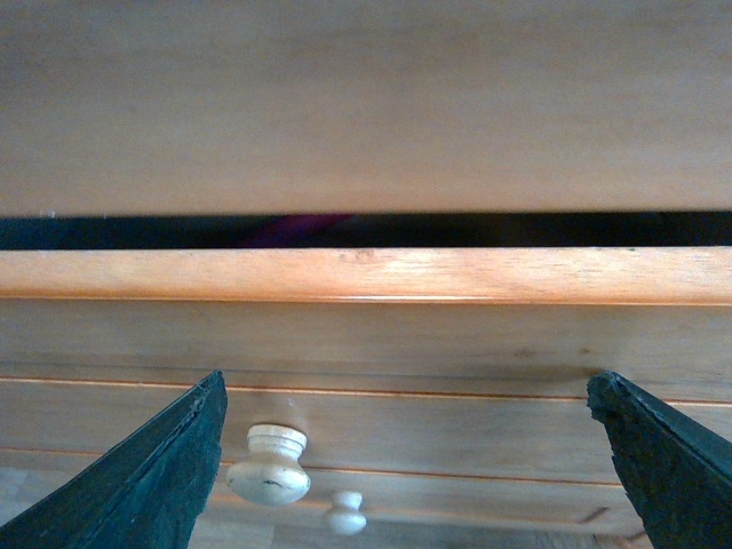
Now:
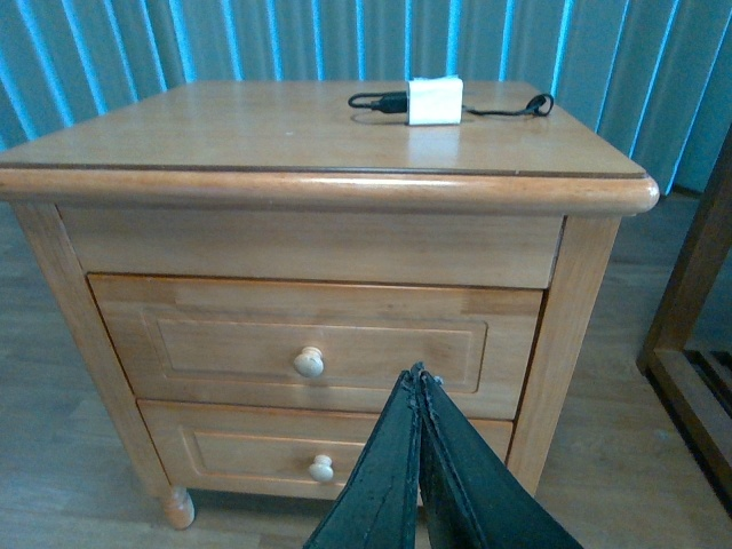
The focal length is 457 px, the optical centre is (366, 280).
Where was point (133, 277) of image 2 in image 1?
out of view
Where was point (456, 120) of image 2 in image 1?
out of view
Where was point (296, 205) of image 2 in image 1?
out of view
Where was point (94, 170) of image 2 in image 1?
out of view
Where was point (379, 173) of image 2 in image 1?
out of view
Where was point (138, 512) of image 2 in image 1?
hidden
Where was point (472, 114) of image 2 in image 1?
out of view
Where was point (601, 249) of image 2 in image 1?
out of view
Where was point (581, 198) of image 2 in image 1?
out of view
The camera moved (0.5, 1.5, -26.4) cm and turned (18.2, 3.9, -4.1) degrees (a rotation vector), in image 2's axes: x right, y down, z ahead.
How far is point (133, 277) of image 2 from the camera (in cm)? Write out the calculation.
In image 1: out of view, so can't triangulate
Depth ≈ 37.6 cm
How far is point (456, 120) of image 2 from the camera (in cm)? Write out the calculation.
In image 1: out of view, so can't triangulate
Depth ≈ 40.5 cm
